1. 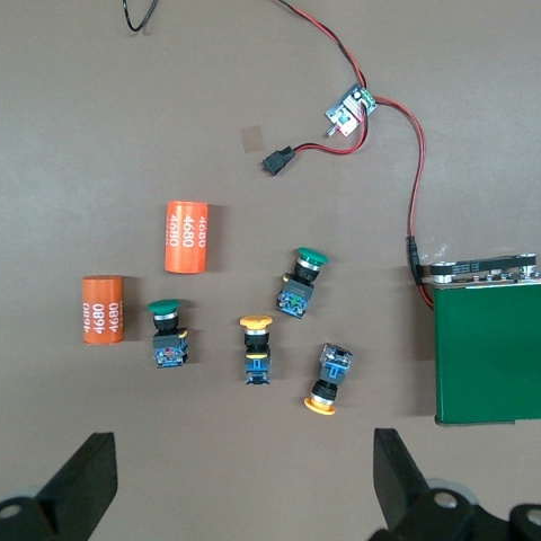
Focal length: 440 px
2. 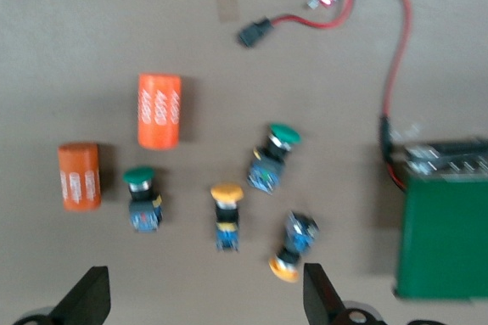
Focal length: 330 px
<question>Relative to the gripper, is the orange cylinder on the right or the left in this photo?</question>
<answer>Left.</answer>
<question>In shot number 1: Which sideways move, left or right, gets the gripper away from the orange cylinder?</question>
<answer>Right.</answer>
